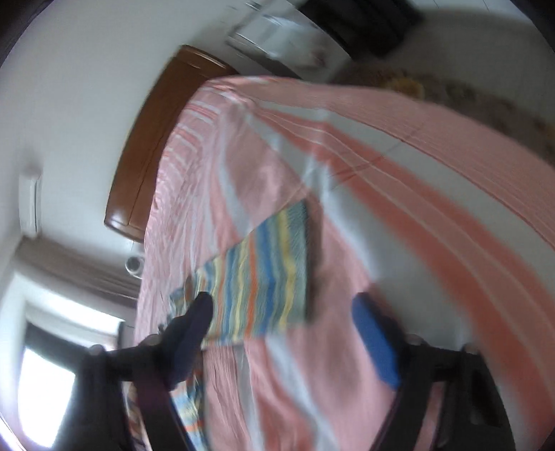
What distance separates the surface at (x=223, y=70) from the camera? Give it in centimeters. Just the number.
127

What distance separates the surface at (x=143, y=127) from the camera? Give it in centimeters. Just the number.
135

What distance separates the surface at (x=205, y=370) from the camera? Give it in centimeters. Just the number.
28

What distance separates the surface at (x=206, y=238) from the camera? Give it in centimeters. Just the number.
43

What distance separates the surface at (x=91, y=252) from the camera? Give it in centimeters. Just the number.
188

What distance separates the surface at (x=361, y=170) from the camera? Give it in centimeters. Just the number.
18

For the log: distance between the surface at (x=206, y=238) and the surface at (x=140, y=76)? Give it in centimeters. Just the number.
166

Distance of the surface at (x=140, y=76) from camera < 200 centimetres? Write 1 for yes and 0 for no.
1

